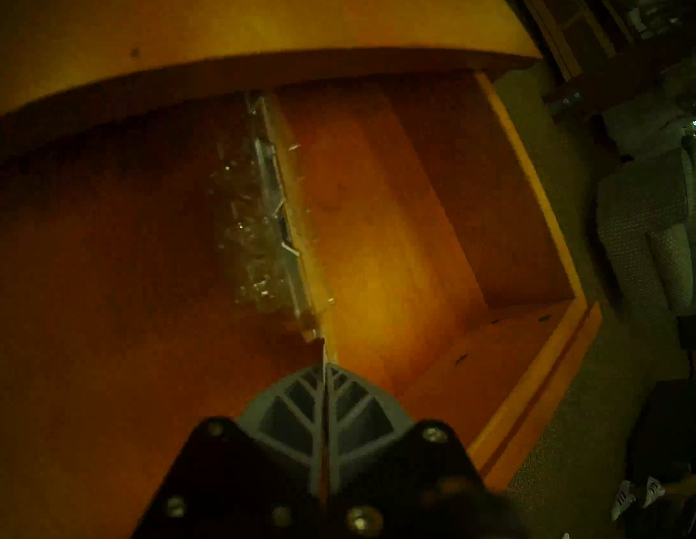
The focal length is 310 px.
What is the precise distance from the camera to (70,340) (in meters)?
0.12

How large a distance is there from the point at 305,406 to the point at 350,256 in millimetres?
126

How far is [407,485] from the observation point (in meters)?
0.06

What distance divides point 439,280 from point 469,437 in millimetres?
132

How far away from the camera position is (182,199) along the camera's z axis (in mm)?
161

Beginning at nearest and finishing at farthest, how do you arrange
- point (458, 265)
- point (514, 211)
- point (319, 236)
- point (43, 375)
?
point (43, 375)
point (319, 236)
point (514, 211)
point (458, 265)

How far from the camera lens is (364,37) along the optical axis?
111 mm

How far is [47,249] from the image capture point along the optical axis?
122 millimetres

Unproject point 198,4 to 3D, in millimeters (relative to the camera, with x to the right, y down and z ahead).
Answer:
(-43, -80, 78)

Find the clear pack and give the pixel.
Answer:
[267,225]

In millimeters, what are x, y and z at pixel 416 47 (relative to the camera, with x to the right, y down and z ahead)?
(30, -96, 128)

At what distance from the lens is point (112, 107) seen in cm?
7.2

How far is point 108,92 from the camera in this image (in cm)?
6.6

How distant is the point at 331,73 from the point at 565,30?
9.069 ft

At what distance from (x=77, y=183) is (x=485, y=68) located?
0.810 feet

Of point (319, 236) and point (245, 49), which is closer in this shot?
point (245, 49)

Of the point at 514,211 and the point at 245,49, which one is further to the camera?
the point at 514,211

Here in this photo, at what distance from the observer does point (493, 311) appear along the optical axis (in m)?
0.27
